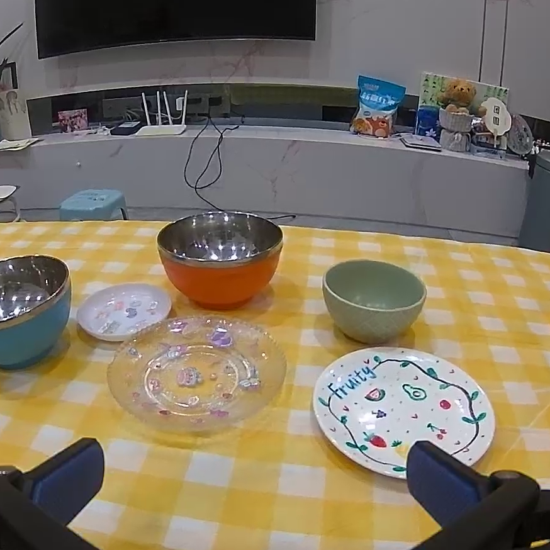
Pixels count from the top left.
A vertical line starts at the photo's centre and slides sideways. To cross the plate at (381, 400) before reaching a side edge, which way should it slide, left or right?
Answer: right
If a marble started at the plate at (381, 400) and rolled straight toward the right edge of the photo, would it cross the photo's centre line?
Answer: no
